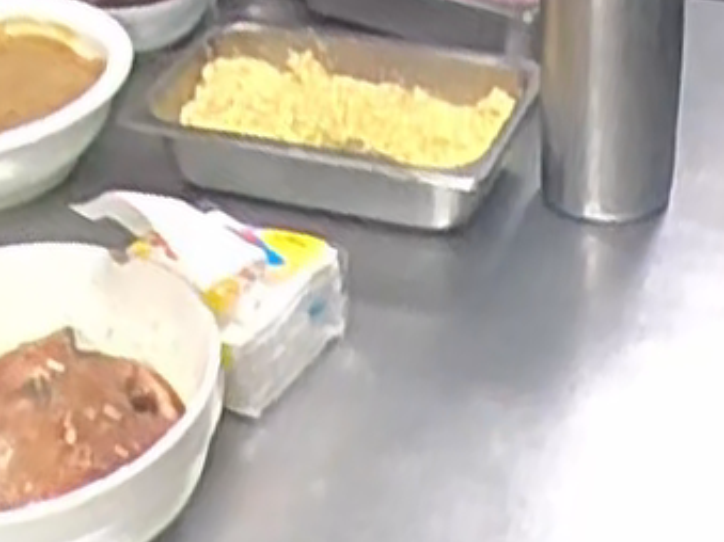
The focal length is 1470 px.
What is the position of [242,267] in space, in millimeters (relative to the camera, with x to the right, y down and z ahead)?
(-64, -2, 796)

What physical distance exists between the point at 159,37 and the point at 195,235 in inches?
14.66

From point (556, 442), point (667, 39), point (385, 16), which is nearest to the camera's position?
point (556, 442)

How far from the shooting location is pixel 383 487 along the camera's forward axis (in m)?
0.776

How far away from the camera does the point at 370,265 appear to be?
924mm

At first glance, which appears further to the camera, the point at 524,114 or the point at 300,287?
the point at 524,114

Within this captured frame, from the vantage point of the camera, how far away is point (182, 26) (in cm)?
109.8

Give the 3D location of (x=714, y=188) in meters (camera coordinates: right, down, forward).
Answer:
(0.234, -0.055, 0.966)

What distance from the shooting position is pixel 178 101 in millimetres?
1005

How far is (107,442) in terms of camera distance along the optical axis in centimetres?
73.6

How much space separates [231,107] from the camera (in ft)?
3.367

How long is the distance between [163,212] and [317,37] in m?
0.320

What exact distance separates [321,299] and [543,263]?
0.156 m

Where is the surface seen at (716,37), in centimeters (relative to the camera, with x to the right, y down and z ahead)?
(25.9, -17.1, 106.4)

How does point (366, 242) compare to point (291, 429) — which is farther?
point (366, 242)

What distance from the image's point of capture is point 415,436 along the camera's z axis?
79.8cm

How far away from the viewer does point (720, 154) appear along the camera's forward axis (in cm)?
97.9

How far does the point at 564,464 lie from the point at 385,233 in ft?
0.738

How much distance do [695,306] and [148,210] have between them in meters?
0.346

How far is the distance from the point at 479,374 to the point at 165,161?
10.64 inches

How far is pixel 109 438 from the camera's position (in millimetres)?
740

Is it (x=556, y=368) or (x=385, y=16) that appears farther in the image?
(x=385, y=16)

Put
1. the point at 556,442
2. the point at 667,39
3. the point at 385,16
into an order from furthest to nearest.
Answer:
the point at 385,16, the point at 667,39, the point at 556,442
